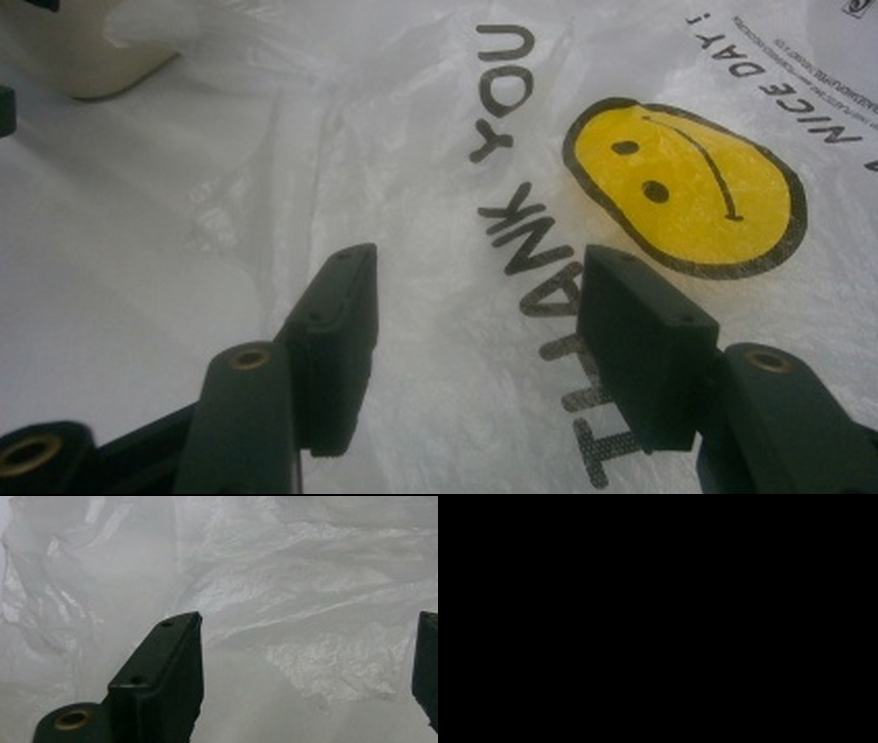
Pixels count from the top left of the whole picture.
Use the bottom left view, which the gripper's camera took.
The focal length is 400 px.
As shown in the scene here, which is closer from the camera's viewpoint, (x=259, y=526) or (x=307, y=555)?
(x=307, y=555)

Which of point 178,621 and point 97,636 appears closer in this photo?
point 178,621

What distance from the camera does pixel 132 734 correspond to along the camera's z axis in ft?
0.24

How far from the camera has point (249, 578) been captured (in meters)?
0.22

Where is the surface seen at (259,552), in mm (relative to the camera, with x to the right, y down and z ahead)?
(24, -39, 232)

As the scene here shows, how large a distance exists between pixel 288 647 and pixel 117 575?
4.57 inches

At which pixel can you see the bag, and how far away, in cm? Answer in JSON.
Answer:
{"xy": [274, 547], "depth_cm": 23.1}

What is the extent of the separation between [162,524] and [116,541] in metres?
0.03

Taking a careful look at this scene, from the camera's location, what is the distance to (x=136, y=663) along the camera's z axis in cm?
8.1

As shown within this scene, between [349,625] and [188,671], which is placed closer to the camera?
[188,671]

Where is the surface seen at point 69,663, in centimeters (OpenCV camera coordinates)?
(-7.8, 2.3, 22.6)

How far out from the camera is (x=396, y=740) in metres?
0.16

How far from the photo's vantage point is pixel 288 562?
0.22 metres

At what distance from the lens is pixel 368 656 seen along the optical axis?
18.2cm

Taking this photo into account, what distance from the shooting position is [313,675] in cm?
18.5

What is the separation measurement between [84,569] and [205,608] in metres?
0.09

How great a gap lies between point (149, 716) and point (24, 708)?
172 millimetres

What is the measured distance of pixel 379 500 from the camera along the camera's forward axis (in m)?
0.23
